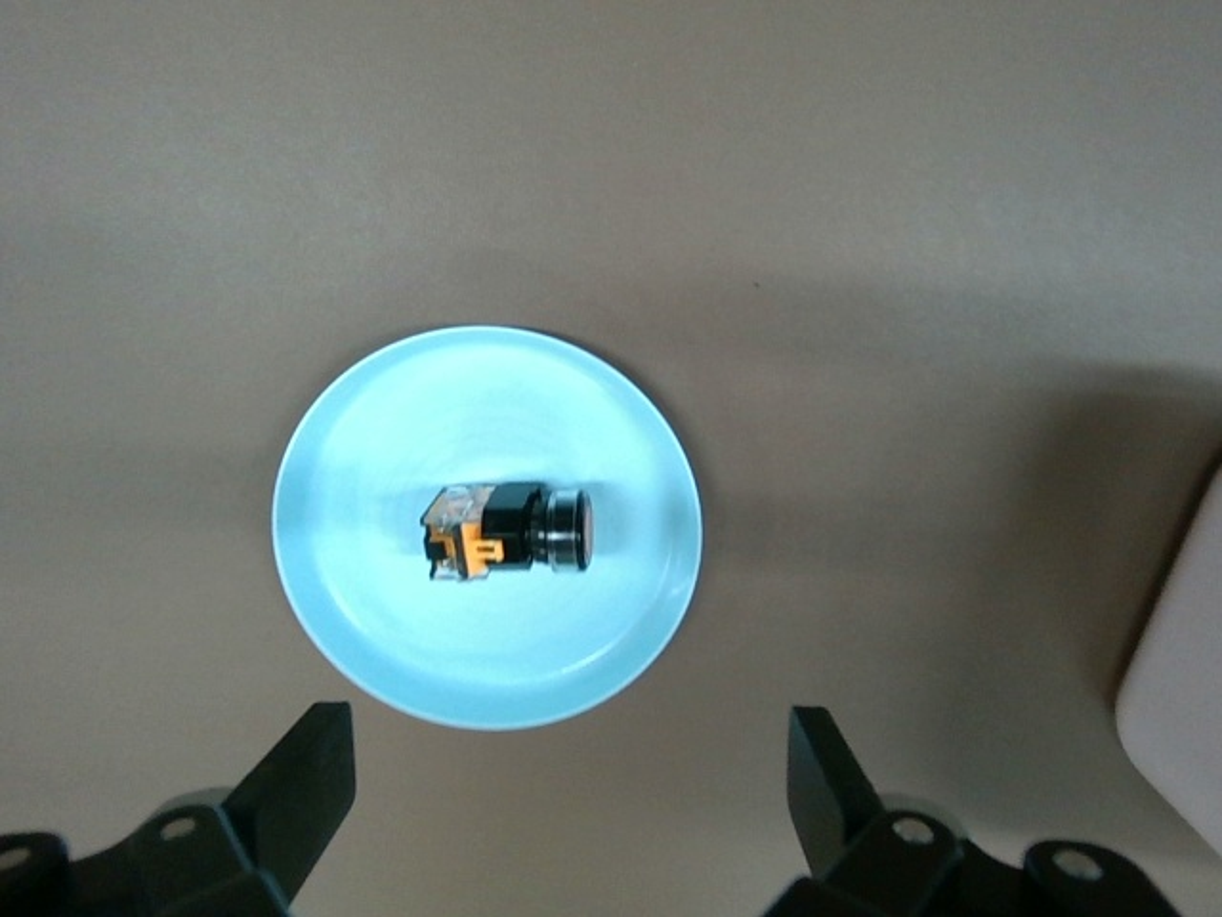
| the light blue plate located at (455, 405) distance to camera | 31.5 cm |
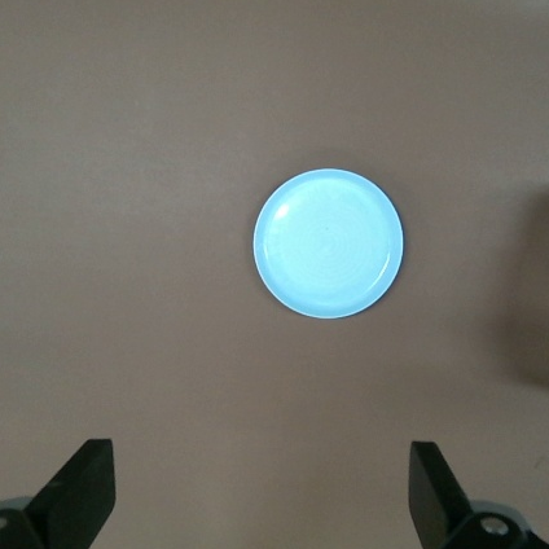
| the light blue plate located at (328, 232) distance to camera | 63.4 cm |
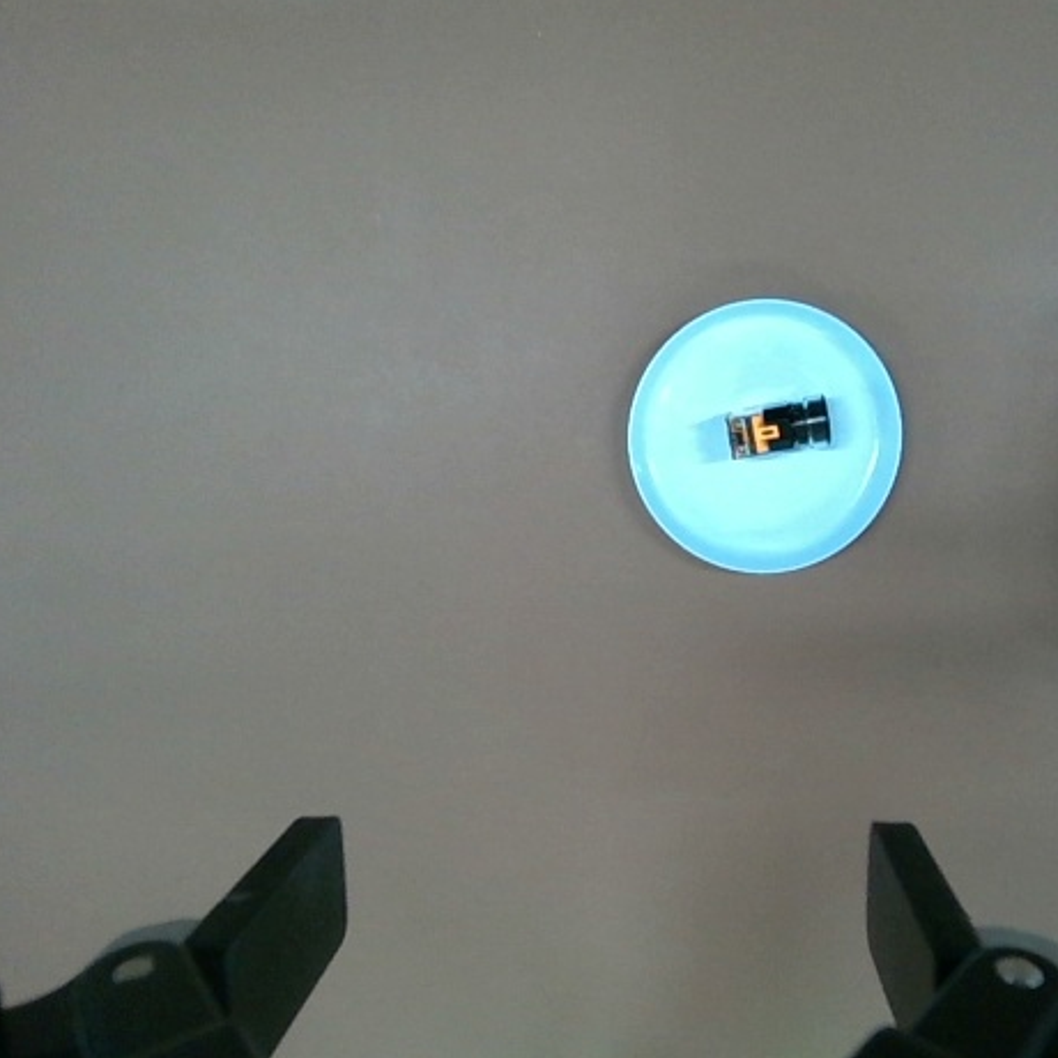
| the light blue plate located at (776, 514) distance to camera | 62.5 cm |
